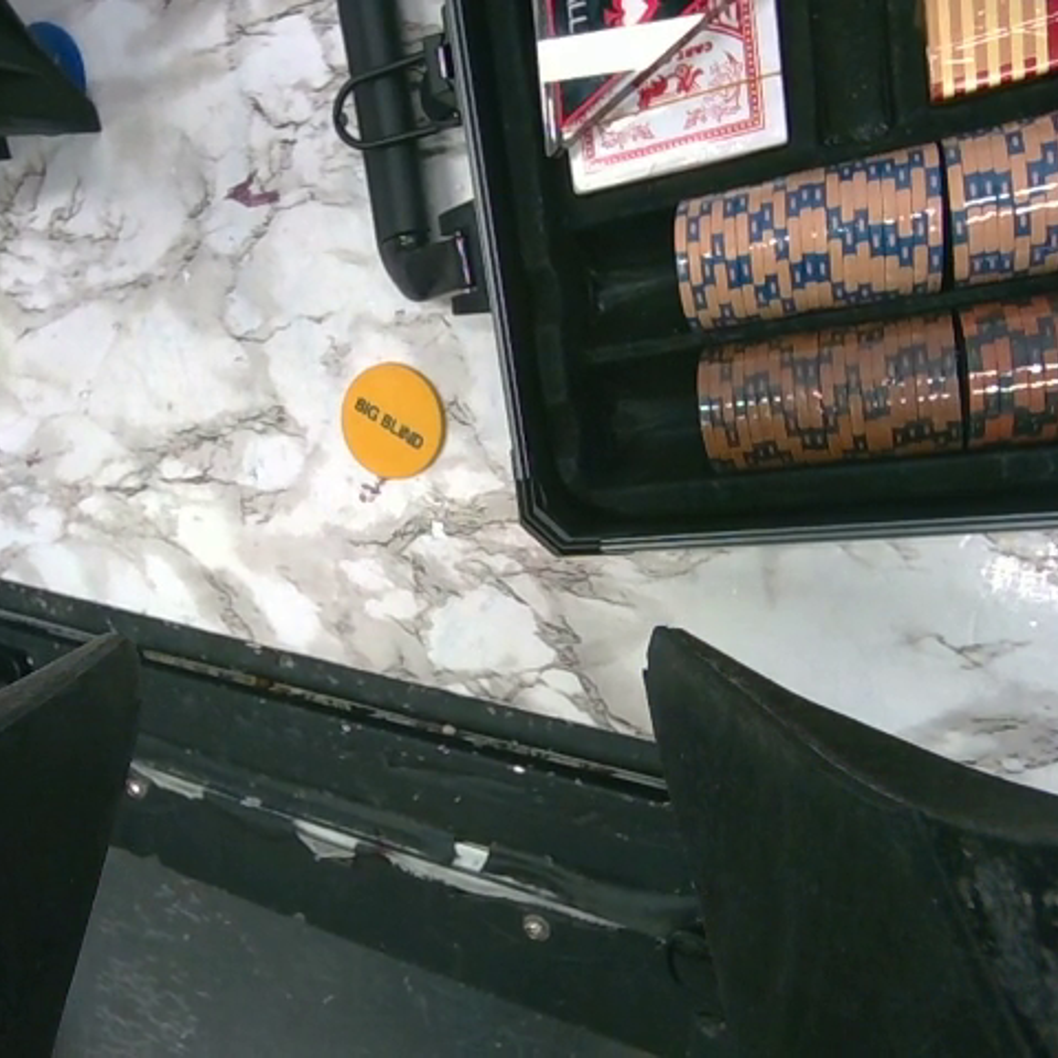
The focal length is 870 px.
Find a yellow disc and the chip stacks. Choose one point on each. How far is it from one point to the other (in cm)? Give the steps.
Yellow disc: pixel (393, 419), depth ~ 35.8 cm
Chip stacks: pixel (838, 232), depth ~ 23.1 cm
Gap across the image ~ 12.9 cm
Depth gap = 35.8 - 23.1 = 12.7 cm
Straight-line distance = sqrt(gap across the image**2 + depth gap**2) = sqrt(12.9**2 + 12.7**2) = 18.1 cm
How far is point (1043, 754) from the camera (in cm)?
28.0
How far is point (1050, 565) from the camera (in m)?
0.266
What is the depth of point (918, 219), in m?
0.222
